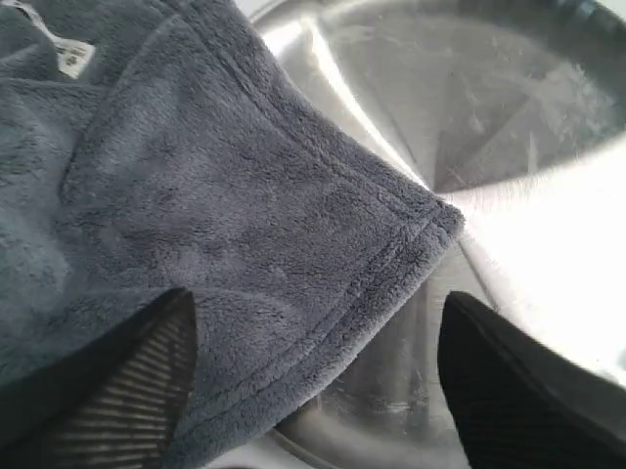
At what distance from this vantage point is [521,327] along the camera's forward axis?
0.709 ft

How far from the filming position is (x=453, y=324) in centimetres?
10.7

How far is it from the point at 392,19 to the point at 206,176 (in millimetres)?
133

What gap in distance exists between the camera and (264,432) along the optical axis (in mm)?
187

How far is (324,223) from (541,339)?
10.9cm

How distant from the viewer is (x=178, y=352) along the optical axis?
0.105m

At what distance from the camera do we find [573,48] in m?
0.254

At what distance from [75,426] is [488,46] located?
0.261 metres

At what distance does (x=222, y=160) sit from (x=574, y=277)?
173 mm

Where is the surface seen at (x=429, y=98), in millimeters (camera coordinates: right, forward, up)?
(61, 251, 60)

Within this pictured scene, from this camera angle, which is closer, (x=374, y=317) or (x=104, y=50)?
(x=374, y=317)

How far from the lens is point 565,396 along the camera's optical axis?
0.232 feet

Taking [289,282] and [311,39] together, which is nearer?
[289,282]

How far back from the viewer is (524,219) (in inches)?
9.08

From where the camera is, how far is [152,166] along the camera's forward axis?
231 mm

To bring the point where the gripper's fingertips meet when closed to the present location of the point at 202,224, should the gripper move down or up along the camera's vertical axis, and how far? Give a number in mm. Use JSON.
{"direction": "up", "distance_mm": 29}

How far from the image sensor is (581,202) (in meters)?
0.233

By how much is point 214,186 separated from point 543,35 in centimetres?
19.0

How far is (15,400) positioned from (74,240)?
0.563 feet

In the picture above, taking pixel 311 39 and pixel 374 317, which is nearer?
pixel 374 317

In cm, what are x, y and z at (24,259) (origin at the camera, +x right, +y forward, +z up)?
(-12.4, 21.0, -1.9)

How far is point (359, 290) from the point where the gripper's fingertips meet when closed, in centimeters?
9.7

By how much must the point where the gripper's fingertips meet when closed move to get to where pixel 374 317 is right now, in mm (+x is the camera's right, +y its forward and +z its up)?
(26, 92, -11)

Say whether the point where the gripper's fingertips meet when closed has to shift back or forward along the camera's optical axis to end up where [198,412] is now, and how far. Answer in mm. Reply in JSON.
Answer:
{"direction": "forward", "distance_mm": 66}

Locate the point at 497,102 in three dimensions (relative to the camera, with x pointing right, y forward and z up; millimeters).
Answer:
(95, 250, 58)
